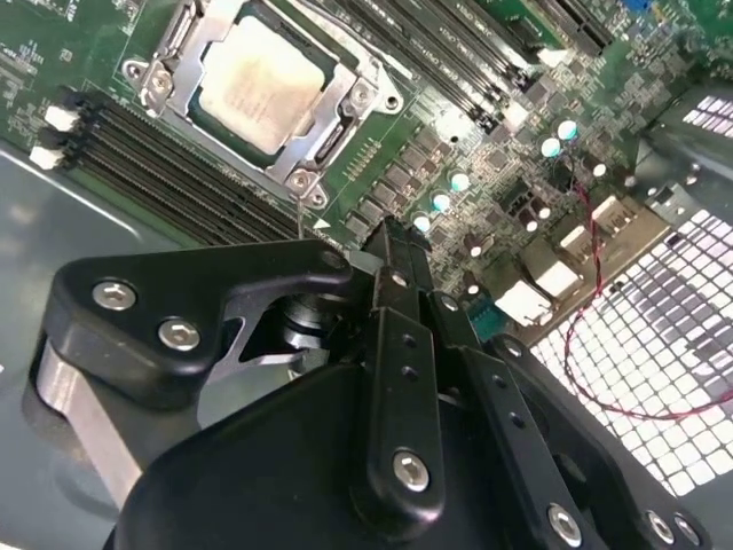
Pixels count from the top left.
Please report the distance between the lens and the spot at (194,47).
about 178 mm

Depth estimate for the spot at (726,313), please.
about 146 mm

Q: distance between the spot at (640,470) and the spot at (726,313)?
about 88 mm

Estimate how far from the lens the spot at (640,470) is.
about 90 mm

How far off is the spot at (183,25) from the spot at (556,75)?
about 150 mm

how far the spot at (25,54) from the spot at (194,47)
about 73 mm

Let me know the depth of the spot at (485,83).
about 186 mm

